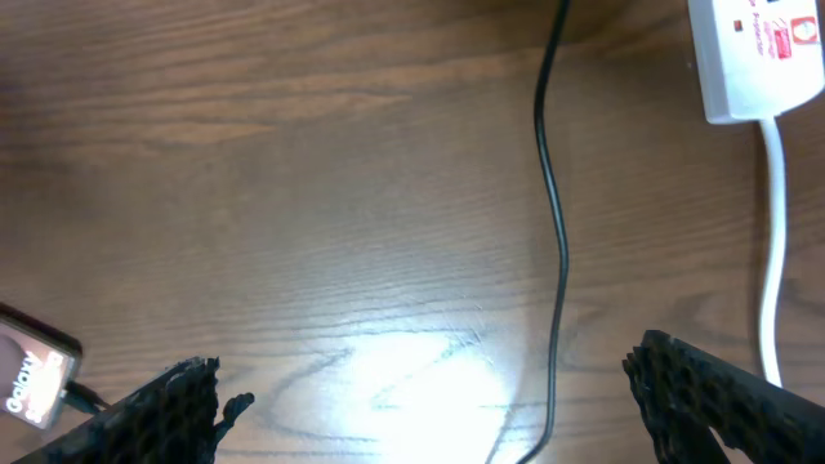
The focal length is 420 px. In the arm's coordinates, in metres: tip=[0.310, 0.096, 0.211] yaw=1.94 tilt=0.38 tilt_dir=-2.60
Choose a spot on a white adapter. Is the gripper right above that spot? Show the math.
White adapter: at (757, 44)
Spot straight below the gripper: (429, 262)
Offset right in the image ≈ 0.205 m
Offset up in the image ≈ 0.145 m
Image right, in the arm's axes = (cos(yaw), sin(yaw)) = (cos(1.94), sin(1.94)) = (-0.361, 0.933)
Image up, in the arm's axes = (-sin(yaw), cos(yaw)) = (-0.933, -0.361)
Move = offset right · image right + offset up · image up = 0.205 · (-0.361, 0.933) + 0.145 · (-0.933, -0.361) = (-0.209, 0.139) m
New position = tip + move = (0.310, 0.096) + (-0.209, 0.139) = (0.101, 0.235) m
Length of the move = √((-0.209)² + 0.139²) = 0.251 m
Lined up (within 0.02 m)? 0.251 ≥ 0.02, so no
